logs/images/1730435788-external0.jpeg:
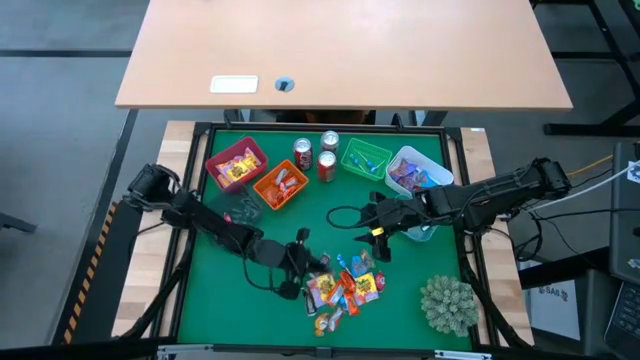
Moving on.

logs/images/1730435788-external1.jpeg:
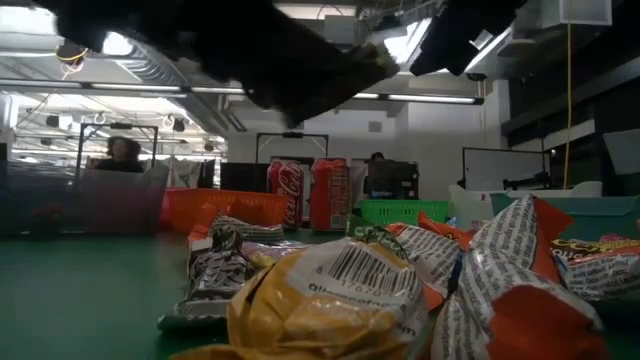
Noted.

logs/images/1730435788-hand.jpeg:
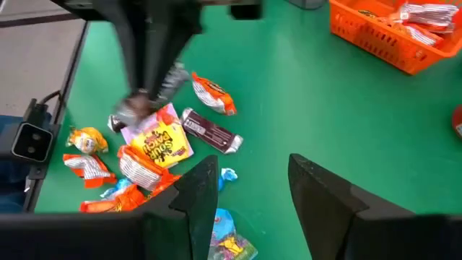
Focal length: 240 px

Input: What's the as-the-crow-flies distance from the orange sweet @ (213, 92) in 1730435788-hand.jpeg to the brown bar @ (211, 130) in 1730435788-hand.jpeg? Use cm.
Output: 5.1 centimetres
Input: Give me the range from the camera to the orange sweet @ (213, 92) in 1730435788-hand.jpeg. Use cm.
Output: 30.8 centimetres
